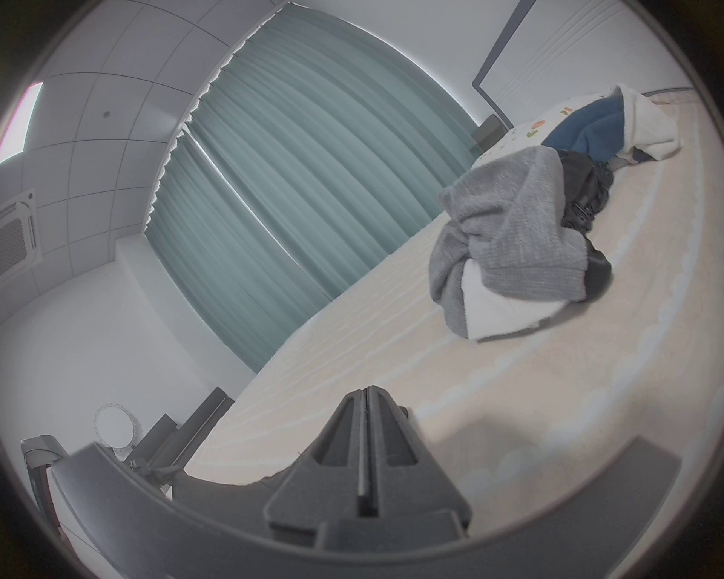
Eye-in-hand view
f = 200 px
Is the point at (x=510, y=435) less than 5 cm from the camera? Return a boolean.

False

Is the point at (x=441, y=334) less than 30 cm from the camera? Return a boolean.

True

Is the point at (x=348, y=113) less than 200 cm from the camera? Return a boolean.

True

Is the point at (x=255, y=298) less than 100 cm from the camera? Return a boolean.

False

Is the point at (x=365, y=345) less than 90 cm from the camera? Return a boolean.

True

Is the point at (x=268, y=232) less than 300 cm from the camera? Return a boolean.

True

